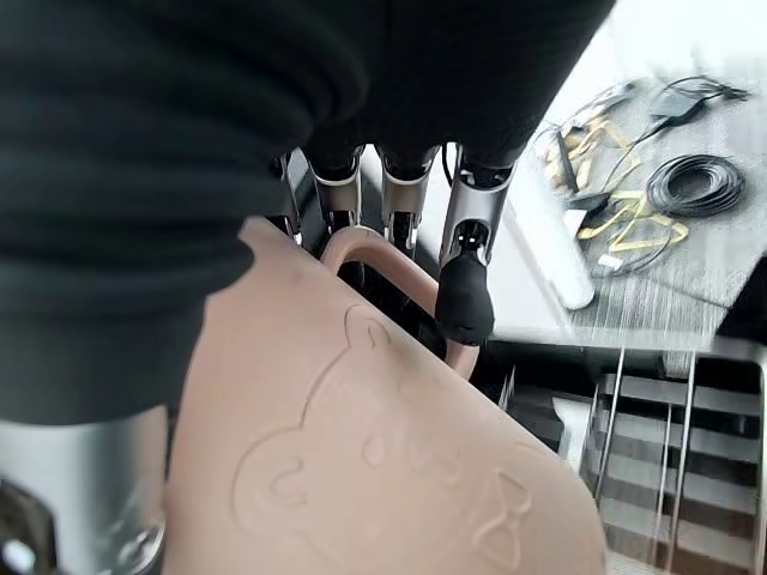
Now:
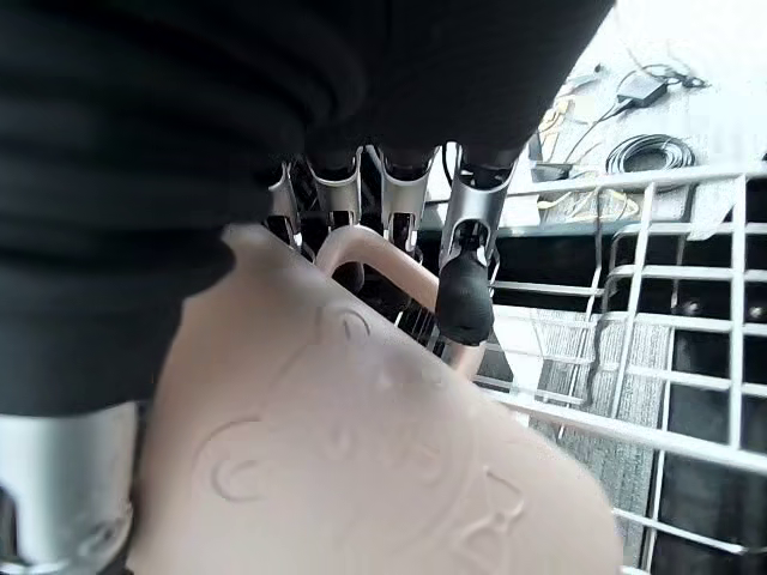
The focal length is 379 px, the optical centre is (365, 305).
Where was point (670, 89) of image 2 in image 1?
[708, 103]
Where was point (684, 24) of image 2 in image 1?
[715, 31]
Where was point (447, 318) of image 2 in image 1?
on the gripper
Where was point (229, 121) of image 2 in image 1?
on the gripper
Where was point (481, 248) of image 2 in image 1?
on the gripper
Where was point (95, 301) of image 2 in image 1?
on the gripper
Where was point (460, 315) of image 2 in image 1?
on the gripper
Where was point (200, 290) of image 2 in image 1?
on the gripper
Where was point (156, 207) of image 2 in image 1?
on the gripper
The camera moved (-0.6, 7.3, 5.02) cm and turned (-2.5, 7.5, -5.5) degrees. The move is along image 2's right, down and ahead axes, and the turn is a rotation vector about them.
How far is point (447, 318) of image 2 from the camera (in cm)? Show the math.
In image 1: it moves with the camera, so can't triangulate
Estimated depth ≈ 10.8 cm
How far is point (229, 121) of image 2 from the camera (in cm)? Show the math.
In image 1: it moves with the camera, so can't triangulate
Estimated depth ≈ 5.0 cm
